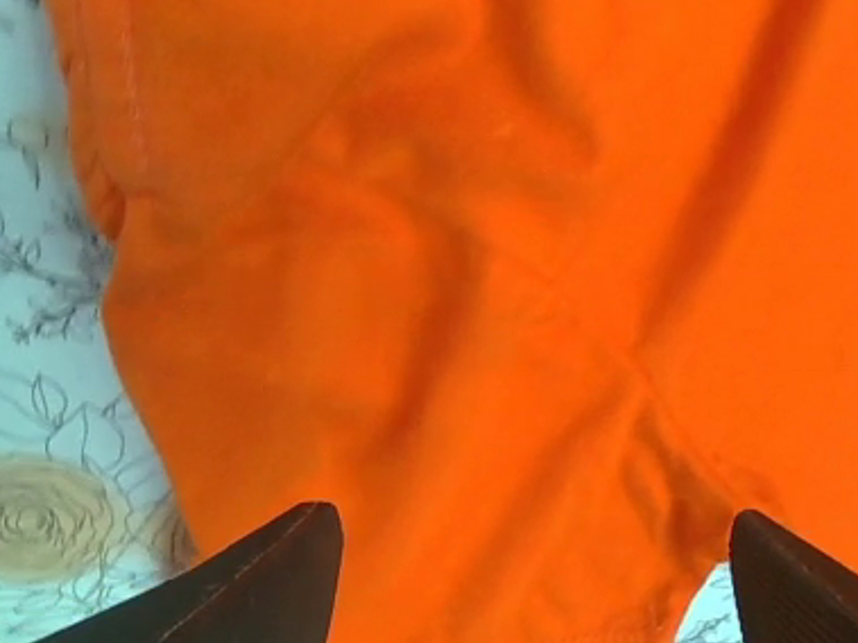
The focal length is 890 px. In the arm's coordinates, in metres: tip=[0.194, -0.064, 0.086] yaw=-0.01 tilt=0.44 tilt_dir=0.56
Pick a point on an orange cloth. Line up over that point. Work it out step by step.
Orange cloth: pixel (569, 213)
Where the gripper would land: (423, 336)
Gap right in the picture ~ 0.034 m
Gap up in the picture ~ 0.024 m
Picture right, in the arm's axes = (cos(yaw), sin(yaw)) = (cos(-0.01), sin(-0.01)) = (1.000, -0.010)
Picture up, in the arm's axes = (-sin(yaw), cos(yaw)) = (0.010, 1.000)
Move = gap right * picture right + gap up * picture up = 0.034 * (1.000, -0.010) + 0.024 * (0.010, 1.000) = (0.034, 0.024) m
New position = tip + move = (0.194, -0.064) + (0.034, 0.024) = (0.228, -0.040) m
Distance to move = sqrt(0.034**2 + 0.024**2) = 0.042 m
Already lined up (within 0.02 m)? 0.042 >= 0.02, so no
